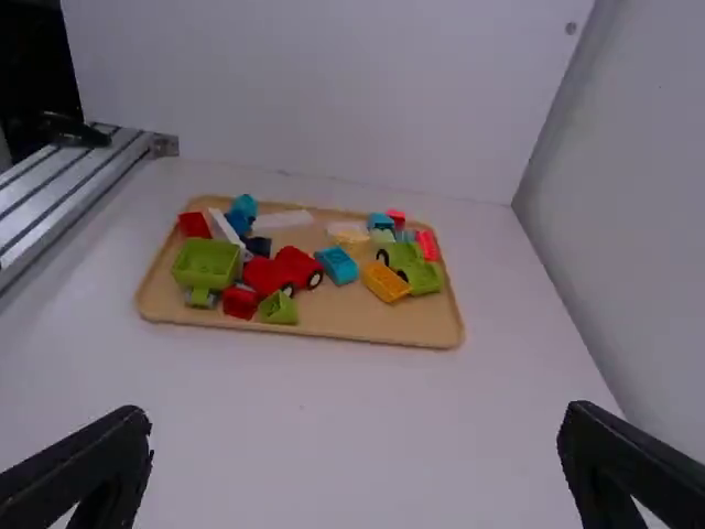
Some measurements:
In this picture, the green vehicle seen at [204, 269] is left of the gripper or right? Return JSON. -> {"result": "left"}
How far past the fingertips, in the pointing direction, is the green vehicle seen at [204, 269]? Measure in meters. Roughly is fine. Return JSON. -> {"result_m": 0.38}
